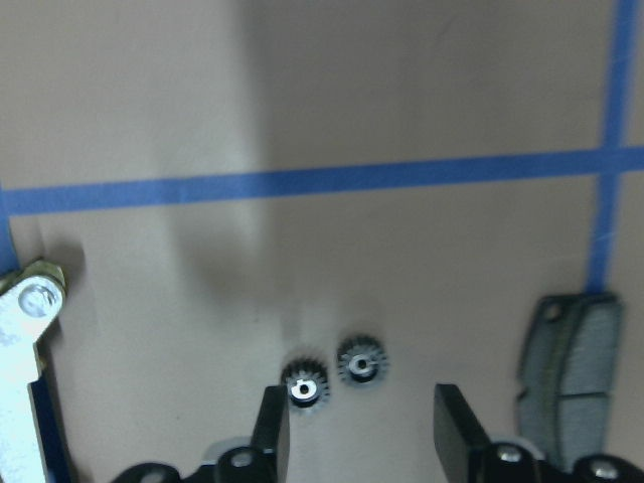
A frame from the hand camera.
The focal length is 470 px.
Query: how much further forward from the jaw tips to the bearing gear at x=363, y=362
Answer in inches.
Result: Around 2.2 inches to go.
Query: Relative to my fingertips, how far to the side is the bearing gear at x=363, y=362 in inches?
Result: Roughly 0.2 inches right.
